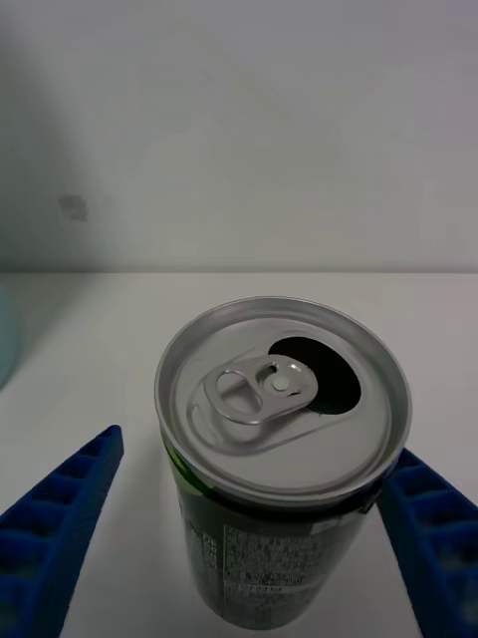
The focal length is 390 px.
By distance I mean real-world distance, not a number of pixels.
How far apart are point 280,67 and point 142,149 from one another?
8.7cm

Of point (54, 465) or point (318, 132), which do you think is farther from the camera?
point (318, 132)

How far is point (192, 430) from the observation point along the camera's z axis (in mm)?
73

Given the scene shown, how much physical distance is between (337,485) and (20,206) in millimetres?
256

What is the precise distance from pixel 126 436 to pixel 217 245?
14.4 cm

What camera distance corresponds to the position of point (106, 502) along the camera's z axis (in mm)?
160

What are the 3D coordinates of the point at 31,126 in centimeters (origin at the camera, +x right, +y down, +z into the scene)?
(-11.3, -10.8, 21.4)

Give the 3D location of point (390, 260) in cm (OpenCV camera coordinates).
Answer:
(11.4, -4.5, 28.5)

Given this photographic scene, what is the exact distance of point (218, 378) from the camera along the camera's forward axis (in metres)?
0.079

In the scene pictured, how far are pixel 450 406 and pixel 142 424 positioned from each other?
0.509ft

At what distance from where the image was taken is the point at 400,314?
25.3 centimetres

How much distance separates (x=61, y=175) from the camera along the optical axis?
0.234m

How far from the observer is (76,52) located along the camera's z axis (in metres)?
0.193

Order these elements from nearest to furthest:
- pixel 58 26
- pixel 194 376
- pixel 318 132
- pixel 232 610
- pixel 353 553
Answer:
pixel 194 376 → pixel 232 610 → pixel 353 553 → pixel 58 26 → pixel 318 132

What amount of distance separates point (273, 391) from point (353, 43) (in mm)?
201

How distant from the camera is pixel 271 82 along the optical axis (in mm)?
206

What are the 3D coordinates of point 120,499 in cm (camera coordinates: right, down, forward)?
(-4.7, 7.4, 16.1)

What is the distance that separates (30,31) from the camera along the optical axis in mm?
187

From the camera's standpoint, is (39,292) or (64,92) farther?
(39,292)

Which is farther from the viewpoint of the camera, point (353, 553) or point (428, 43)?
point (428, 43)

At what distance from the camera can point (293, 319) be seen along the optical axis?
9.5cm

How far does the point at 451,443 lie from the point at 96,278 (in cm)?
23.8

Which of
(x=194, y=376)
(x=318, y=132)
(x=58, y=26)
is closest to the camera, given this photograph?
(x=194, y=376)
